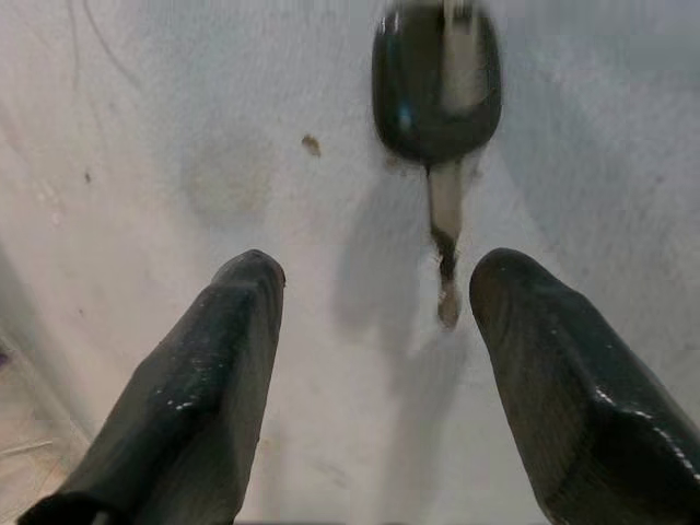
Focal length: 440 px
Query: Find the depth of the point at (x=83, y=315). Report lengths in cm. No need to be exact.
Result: approx. 44cm
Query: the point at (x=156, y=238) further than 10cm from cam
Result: yes
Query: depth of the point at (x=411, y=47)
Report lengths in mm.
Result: approx. 102mm
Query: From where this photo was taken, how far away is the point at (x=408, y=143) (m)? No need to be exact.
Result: approx. 0.11m
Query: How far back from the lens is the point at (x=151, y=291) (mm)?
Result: approx. 274mm
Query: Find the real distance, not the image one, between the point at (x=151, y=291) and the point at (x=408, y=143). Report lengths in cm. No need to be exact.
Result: approx. 22cm
